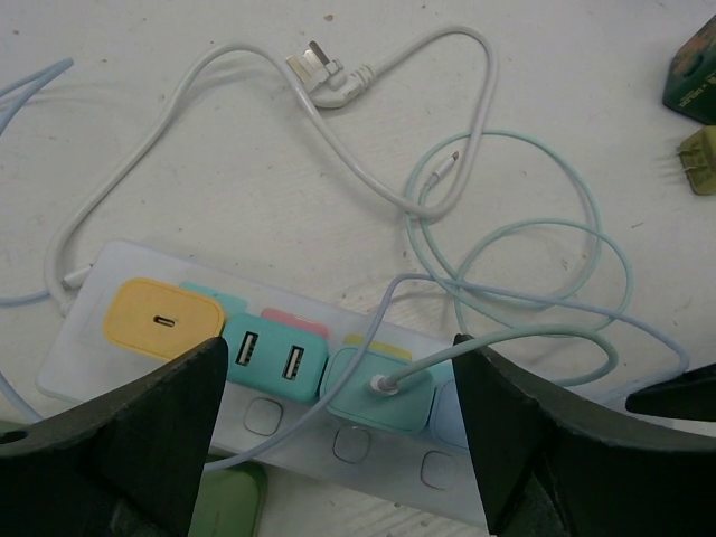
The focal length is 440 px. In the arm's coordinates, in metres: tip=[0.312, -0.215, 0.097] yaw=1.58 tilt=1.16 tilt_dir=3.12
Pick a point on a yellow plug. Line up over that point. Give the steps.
Yellow plug: pixel (162, 319)
Going straight down, the gripper lands at: (338, 353)
Error right in the image ≈ -0.068 m
Error up in the image ≈ 0.012 m
Image right, in the arm's axes = (cos(yaw), sin(yaw)) = (cos(1.58), sin(1.58)) = (-0.009, 1.000)
Image up, in the arm's axes = (-sin(yaw), cos(yaw)) = (-1.000, -0.009)
Move = error right * image right + error up * image up = -0.068 * (-0.009, 1.000) + 0.012 * (-1.000, -0.009) = (-0.011, -0.068) m
Target = tip + move = (0.312, -0.215) + (-0.011, -0.068) = (0.301, -0.283) m
Distance to move = sqrt((-0.011)^2 + (-0.068)^2) = 0.069 m
Already lined up (within 0.02 m)? 0.069 >= 0.02, so no
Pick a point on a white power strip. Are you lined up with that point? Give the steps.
White power strip: pixel (84, 291)
Going straight down, the gripper lands at: (338, 353)
Error right in the image ≈ -0.121 m
Error up in the image ≈ 0.033 m
Image right, in the arm's axes = (cos(yaw), sin(yaw)) = (cos(1.58), sin(1.58)) = (-0.009, 1.000)
Image up, in the arm's axes = (-sin(yaw), cos(yaw)) = (-1.000, -0.009)
Move = error right * image right + error up * image up = -0.121 * (-0.009, 1.000) + 0.033 * (-1.000, -0.009) = (-0.032, -0.121) m
Target = tip + move = (0.312, -0.215) + (-0.032, -0.121) = (0.280, -0.336) m
Distance to move = sqrt((-0.032)^2 + (-0.121)^2) = 0.125 m
Lined up (within 0.02 m)? 0.125 >= 0.02, so no
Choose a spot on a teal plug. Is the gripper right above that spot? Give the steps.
Teal plug: pixel (375, 392)
Going straight down, the gripper lands at: (338, 353)
Error right in the image ≈ 0.014 m
Error up in the image ≈ -0.015 m
Image right, in the arm's axes = (cos(yaw), sin(yaw)) = (cos(1.58), sin(1.58)) = (-0.009, 1.000)
Image up, in the arm's axes = (-sin(yaw), cos(yaw)) = (-1.000, -0.009)
Move = error right * image right + error up * image up = 0.014 * (-0.009, 1.000) + (-0.015) * (-1.000, -0.009) = (0.015, 0.014) m
Target = tip + move = (0.312, -0.215) + (0.015, 0.014) = (0.327, -0.201) m
Distance to move = sqrt(0.015^2 + 0.014^2) = 0.021 m
Lined up (within 0.02 m)? 0.021 >= 0.02, so no
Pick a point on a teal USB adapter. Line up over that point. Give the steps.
Teal USB adapter: pixel (269, 358)
Going straight down, the gripper lands at: (338, 353)
Error right in the image ≈ -0.026 m
Error up in the image ≈ -0.003 m
Image right, in the arm's axes = (cos(yaw), sin(yaw)) = (cos(1.58), sin(1.58)) = (-0.009, 1.000)
Image up, in the arm's axes = (-sin(yaw), cos(yaw)) = (-1.000, -0.009)
Move = error right * image right + error up * image up = -0.026 * (-0.009, 1.000) + (-0.003) * (-1.000, -0.009) = (0.003, -0.026) m
Target = tip + move = (0.312, -0.215) + (0.003, -0.026) = (0.315, -0.241) m
Distance to move = sqrt(0.003^2 + (-0.026)^2) = 0.026 m
Already lined up (within 0.02 m)? 0.026 >= 0.02, so no
